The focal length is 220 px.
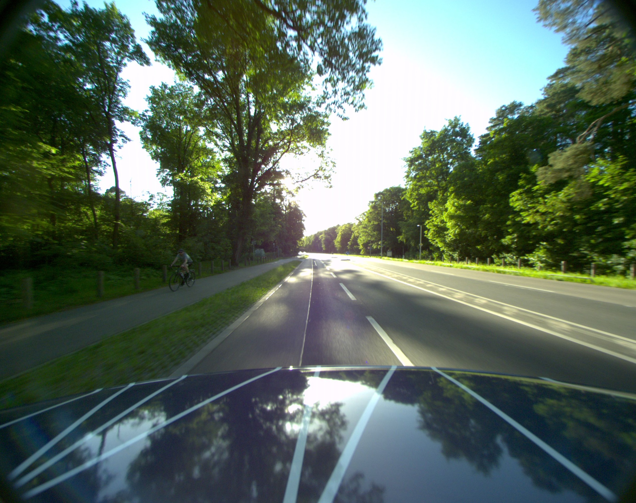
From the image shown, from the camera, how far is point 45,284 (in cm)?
767

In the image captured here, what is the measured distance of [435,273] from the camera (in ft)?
50.5

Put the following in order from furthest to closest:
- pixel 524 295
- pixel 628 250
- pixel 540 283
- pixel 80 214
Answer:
1. pixel 80 214
2. pixel 628 250
3. pixel 540 283
4. pixel 524 295

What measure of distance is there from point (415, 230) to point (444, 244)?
1291 centimetres

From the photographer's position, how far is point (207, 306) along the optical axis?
6758 millimetres

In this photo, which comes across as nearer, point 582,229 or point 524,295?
point 524,295

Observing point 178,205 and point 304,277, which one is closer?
point 304,277

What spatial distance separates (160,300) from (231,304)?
2.71 metres

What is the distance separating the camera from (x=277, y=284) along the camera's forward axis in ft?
38.9

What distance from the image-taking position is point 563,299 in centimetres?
715

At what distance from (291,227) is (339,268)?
53.8 metres

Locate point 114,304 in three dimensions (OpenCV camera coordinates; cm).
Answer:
(-651, 160, 711)

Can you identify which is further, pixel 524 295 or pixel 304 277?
pixel 304 277

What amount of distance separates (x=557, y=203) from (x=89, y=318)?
2302 centimetres

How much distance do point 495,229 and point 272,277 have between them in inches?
916

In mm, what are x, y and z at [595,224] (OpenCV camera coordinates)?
(17219, -1858, 13907)

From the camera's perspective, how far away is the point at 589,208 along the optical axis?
1348cm

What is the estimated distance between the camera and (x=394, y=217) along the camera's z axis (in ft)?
209

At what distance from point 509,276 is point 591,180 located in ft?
21.9

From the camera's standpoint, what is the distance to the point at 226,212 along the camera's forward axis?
3456 centimetres

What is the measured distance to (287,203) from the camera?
71.9 meters

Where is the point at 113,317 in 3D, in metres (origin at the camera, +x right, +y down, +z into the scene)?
(-5.40, 1.65, 5.85)

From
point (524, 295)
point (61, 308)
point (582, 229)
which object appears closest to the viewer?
point (61, 308)
